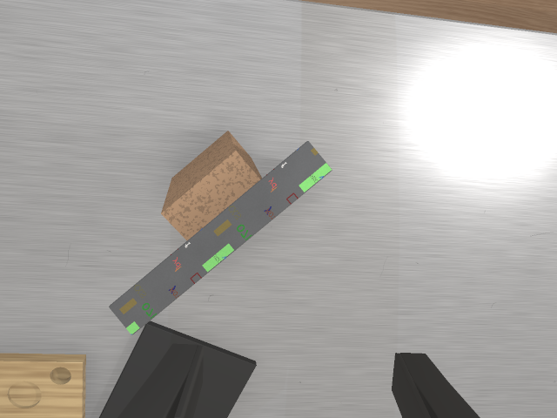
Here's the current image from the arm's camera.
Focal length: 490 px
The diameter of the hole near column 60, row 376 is 20 millimeters.
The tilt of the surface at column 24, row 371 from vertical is 90 degrees.
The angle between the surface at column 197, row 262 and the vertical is 72 degrees.
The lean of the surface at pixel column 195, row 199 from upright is 90 degrees.
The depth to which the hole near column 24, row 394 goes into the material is 4 millimeters.
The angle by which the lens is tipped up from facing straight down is 18 degrees.
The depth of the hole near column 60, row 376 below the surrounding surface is 10 millimeters.
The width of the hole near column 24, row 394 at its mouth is 32 millimeters.
